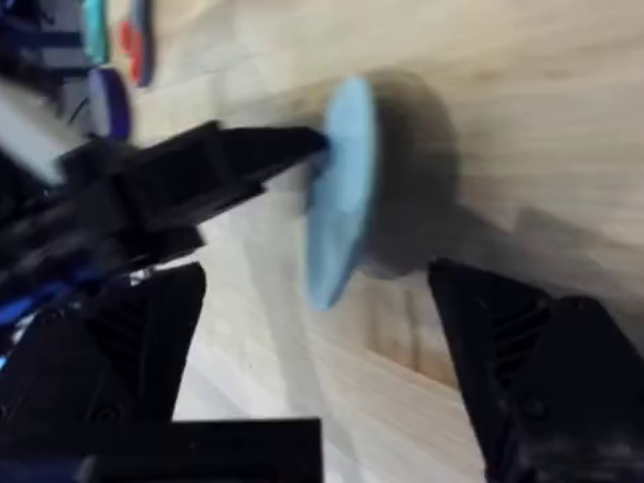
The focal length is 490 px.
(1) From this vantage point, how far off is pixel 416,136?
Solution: ~9.1 in.
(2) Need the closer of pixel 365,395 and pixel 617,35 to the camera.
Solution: Pixel 617,35.
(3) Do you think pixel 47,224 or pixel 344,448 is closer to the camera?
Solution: Pixel 47,224.
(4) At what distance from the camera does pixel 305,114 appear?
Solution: ~11.8 in.
